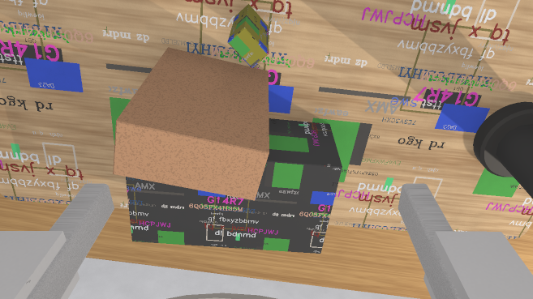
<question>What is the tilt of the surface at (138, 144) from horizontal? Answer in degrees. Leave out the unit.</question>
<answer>0</answer>
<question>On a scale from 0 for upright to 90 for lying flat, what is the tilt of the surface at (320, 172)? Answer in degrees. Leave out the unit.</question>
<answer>90</answer>
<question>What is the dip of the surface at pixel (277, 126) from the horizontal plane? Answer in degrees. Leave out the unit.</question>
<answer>90</answer>
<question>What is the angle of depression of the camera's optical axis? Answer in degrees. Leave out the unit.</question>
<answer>57</answer>
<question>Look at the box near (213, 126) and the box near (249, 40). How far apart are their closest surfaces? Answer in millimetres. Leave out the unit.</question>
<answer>30</answer>
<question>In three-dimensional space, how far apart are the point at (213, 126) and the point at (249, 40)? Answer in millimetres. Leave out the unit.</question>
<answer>73</answer>
